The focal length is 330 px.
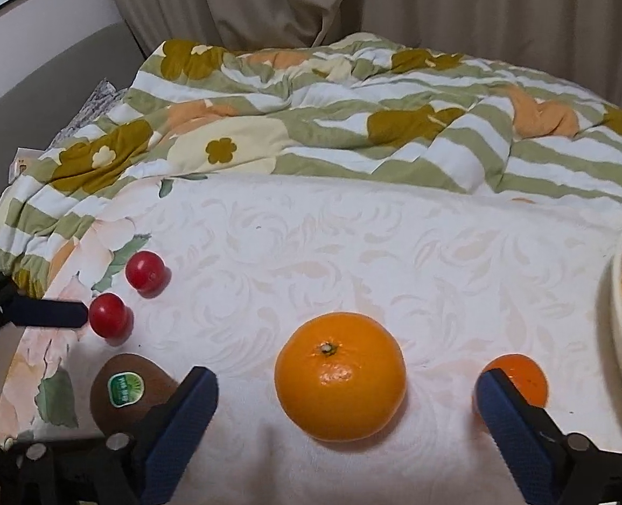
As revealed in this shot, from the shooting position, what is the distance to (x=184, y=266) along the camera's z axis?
0.779 feet

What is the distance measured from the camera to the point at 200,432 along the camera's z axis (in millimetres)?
95

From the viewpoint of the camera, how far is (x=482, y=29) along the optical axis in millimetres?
899

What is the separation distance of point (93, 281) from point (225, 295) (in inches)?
5.77

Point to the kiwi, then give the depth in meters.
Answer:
[128, 389], 0.138 meters

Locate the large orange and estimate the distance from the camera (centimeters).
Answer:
(340,374), 12.0 centimeters

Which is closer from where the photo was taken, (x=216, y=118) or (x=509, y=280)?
(x=509, y=280)

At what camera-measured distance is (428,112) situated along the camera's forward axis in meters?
0.616

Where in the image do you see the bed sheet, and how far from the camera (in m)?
[344, 247], 0.220 m

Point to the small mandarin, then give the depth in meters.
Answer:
(522, 376), 0.115 meters

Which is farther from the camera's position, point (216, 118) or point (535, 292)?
point (216, 118)

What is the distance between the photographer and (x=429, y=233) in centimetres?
21.4

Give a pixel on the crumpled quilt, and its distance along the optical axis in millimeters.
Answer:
(344, 128), 625 millimeters

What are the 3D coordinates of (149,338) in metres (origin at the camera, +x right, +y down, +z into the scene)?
(-0.112, 0.056, 0.203)

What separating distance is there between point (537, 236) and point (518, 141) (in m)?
0.520

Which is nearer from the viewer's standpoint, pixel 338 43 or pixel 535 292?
pixel 535 292

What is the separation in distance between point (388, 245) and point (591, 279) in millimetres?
148

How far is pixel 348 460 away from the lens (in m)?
0.135

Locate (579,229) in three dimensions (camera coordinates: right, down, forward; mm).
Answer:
(205, -24, 193)

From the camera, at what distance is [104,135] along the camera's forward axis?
0.809m

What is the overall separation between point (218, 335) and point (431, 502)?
0.500 feet

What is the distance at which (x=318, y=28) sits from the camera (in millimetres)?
1054
